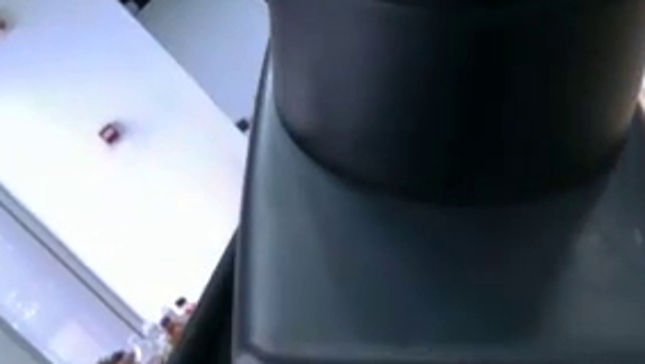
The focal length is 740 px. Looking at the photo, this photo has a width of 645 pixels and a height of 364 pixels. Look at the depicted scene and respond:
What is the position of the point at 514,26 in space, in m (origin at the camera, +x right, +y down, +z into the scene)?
(0.015, -0.012, 0.057)

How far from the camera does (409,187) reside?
0.217 ft

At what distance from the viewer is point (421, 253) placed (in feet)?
0.207

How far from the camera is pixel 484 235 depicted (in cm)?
6.4

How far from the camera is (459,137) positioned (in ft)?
0.205

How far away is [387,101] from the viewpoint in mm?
62

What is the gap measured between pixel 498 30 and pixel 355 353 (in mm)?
27

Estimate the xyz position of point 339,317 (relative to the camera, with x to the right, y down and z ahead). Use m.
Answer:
(0.001, 0.011, 0.059)

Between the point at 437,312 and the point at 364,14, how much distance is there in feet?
0.079

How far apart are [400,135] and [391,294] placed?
14mm

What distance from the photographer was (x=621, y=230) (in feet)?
0.212

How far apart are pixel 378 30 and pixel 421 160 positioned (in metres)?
0.012

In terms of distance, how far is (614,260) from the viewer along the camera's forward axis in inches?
2.45

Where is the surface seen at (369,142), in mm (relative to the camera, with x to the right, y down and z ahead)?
(4, -3, 65)

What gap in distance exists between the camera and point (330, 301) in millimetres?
60

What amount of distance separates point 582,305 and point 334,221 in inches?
0.87

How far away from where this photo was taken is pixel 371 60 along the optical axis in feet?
0.201
